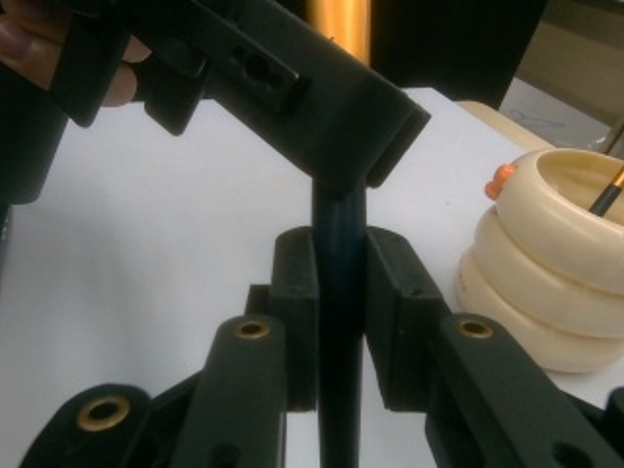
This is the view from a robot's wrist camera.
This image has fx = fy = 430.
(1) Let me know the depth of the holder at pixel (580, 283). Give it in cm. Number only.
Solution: 20.7
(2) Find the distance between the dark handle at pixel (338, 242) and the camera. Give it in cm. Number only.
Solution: 8.4
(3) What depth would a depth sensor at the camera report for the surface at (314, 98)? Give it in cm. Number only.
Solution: 8.0
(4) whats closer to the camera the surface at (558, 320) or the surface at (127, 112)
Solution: surface at (558, 320)
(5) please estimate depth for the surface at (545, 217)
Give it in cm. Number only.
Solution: 20.6
